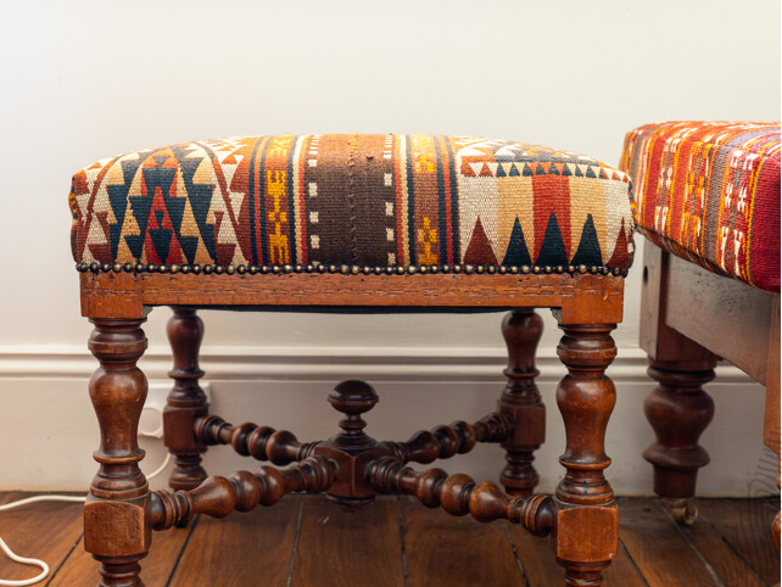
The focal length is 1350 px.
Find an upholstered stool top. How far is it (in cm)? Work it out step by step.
Location: (355, 205)
Opposite edges: (70, 200), (629, 210)
Span in the image = sqrt((629 - 70)**2 + (210 - 200)**2) = 559 px
Real span ~ 51.4 cm
Depth = focal length * real span / span in the image = 1350 * 51.4 / 559 = 124.1 cm
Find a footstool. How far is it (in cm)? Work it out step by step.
Location: (355, 264)
Opposite edges: (95, 329), (619, 319)
Span in the image = sqrt((619 - 95)**2 + (329 - 319)**2) = 524 px
Real span ~ 48.8 cm
Depth = focal length * real span / span in the image = 1350 * 48.8 / 524 = 125.7 cm
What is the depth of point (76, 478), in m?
1.842
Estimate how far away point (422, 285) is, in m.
1.253
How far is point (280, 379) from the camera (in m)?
1.828
